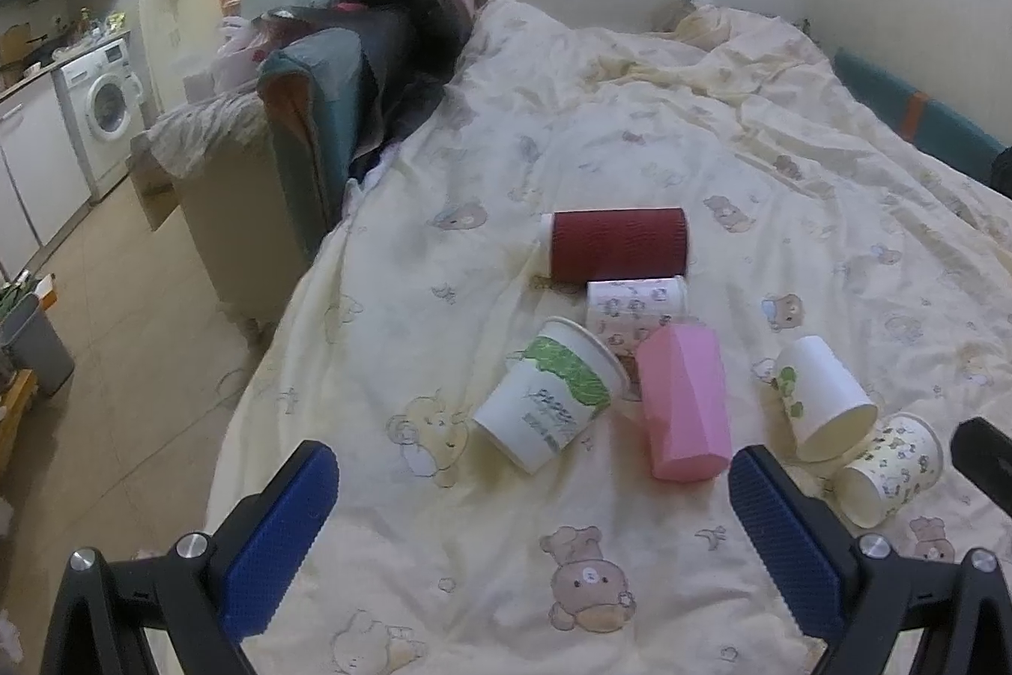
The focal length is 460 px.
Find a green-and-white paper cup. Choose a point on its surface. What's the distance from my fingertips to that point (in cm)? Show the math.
Where the fingertips would meet: at (531, 436), depth ~ 13.1 cm
Green-and-white paper cup: at (552, 408), depth ~ 26.6 cm
Forward = object depth - fingertip depth = 26.6 - 13.1 = 13.5 cm
Right of the fingertips ~ 1.2 cm
Down from the fingertips ~ 1.9 cm
Distance = sqrt(forward**2 + right**2 + down**2) = sqrt(13.5**2 + 1.2**2 + 1.9**2) = 13.7 cm
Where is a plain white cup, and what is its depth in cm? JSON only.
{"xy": [825, 397], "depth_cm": 27.6}
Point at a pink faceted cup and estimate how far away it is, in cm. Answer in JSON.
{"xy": [683, 410], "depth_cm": 27.6}
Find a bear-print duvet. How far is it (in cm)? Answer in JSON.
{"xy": [604, 590], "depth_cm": 23.2}
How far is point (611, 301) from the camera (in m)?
0.335
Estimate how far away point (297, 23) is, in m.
0.567
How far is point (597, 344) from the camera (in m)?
0.276
